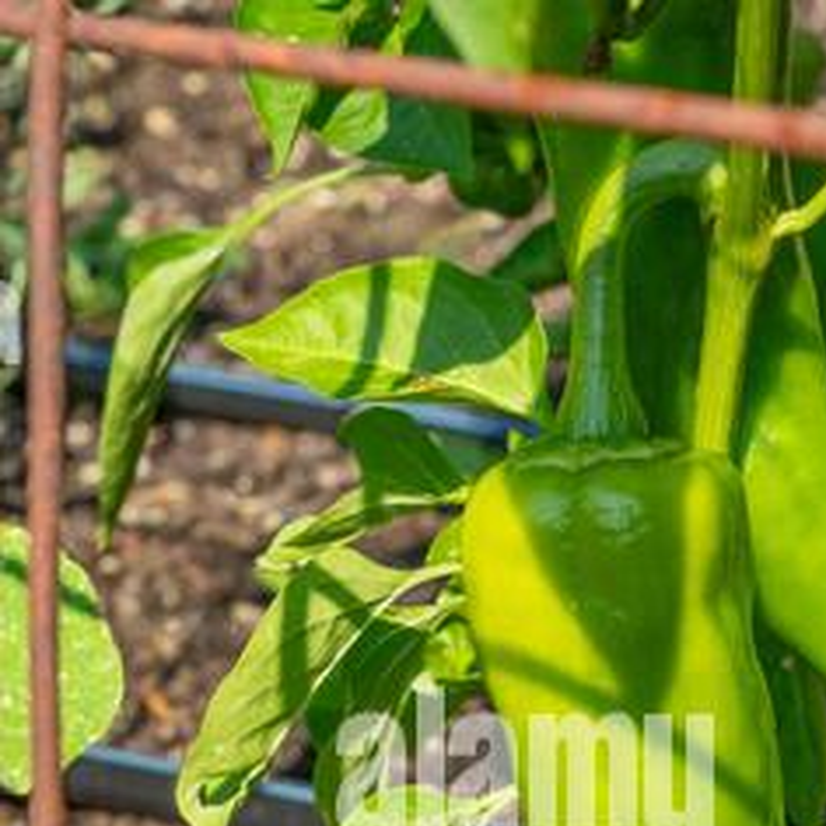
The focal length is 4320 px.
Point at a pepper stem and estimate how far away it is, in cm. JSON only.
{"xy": [603, 281], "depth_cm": 73.6}
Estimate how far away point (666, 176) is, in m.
0.740
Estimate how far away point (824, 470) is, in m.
0.782
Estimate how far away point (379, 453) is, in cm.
84.9
